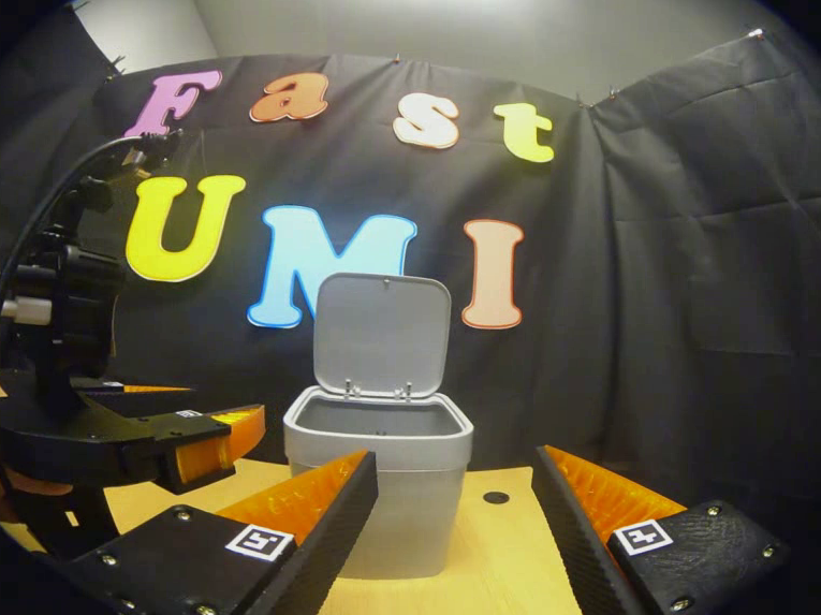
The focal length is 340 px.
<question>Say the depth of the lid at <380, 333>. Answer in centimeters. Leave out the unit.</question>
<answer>50.2</answer>
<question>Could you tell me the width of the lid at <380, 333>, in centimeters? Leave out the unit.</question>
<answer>20.7</answer>
